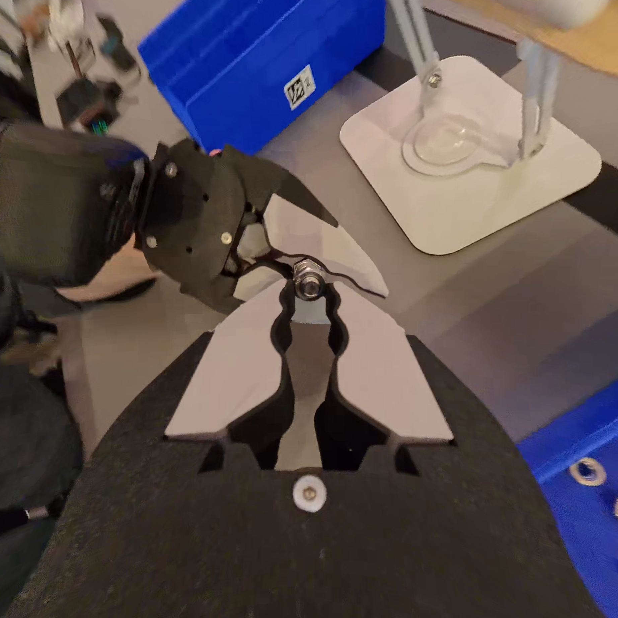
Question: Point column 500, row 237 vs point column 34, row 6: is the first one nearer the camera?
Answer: Yes

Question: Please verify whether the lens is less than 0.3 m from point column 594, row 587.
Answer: Yes

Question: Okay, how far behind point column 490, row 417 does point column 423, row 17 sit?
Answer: 0.174 m.

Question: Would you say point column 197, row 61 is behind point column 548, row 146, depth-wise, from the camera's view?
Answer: Yes

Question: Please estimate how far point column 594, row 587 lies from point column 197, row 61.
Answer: About 0.695 m apart.

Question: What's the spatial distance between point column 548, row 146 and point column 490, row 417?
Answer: roughly 0.309 m

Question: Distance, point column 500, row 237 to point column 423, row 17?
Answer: Around 0.209 m, point to point.

